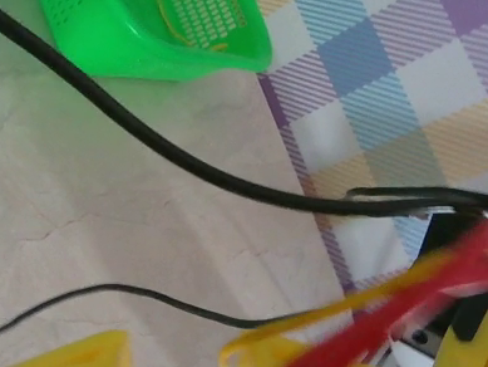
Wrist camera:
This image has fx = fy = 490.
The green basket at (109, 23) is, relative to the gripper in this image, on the left.
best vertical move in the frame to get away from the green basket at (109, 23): down
